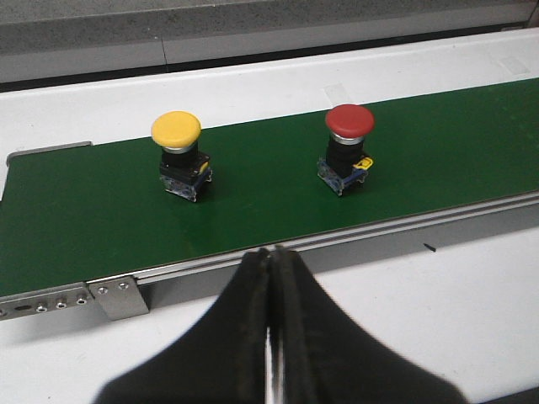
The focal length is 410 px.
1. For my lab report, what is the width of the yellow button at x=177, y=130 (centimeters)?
3.7
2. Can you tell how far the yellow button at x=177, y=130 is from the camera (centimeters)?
32.1
